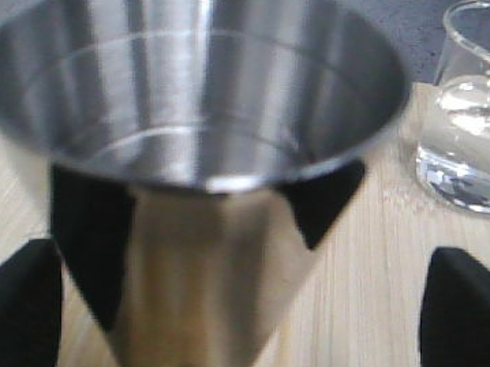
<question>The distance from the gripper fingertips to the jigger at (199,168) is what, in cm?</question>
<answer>2.6 cm</answer>
